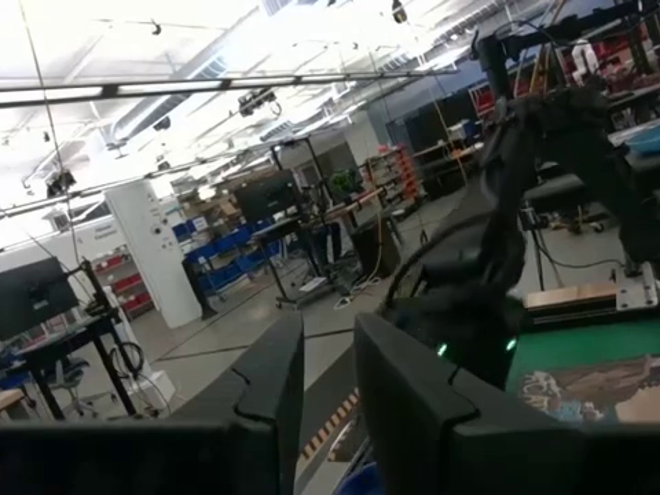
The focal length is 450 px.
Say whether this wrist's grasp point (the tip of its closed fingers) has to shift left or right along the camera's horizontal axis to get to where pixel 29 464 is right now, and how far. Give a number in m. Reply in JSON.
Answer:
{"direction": "left", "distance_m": 0.024}

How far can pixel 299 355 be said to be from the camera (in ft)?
0.27

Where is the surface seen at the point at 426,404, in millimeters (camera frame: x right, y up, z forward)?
(14, -22, 65)

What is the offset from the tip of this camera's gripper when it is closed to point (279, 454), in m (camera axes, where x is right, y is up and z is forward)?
(-0.006, -0.004, -0.058)

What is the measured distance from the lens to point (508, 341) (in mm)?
417

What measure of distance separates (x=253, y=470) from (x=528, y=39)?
4.038 feet

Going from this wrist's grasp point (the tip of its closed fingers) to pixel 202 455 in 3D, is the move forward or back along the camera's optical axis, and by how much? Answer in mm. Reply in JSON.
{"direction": "back", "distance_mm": 76}

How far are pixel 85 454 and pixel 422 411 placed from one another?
4.7 cm

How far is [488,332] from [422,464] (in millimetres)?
383

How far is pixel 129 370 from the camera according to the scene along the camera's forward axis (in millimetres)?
3684

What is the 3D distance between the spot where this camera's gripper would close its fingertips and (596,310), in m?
0.92

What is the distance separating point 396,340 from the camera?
8.8cm

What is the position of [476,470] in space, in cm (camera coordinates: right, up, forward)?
(1.6, -2.5, 5.2)

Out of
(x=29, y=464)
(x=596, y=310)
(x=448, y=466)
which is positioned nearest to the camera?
(x=29, y=464)

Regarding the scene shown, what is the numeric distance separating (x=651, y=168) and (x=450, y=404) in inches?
39.22

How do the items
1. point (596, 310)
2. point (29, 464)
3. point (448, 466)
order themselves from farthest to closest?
point (596, 310), point (448, 466), point (29, 464)

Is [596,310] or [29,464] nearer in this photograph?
[29,464]

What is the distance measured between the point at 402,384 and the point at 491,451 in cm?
2.4

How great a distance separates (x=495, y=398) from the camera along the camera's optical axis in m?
0.07

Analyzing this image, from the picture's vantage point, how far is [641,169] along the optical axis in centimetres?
87.5

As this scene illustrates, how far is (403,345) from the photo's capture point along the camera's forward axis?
8.6 cm

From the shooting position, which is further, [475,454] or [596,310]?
[596,310]

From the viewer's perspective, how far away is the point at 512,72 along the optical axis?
1.10 metres

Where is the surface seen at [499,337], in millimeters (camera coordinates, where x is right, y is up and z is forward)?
(154, -82, 420)

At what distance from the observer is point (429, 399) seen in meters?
0.07

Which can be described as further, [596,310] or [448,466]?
[596,310]

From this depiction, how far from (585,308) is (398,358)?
0.94 metres
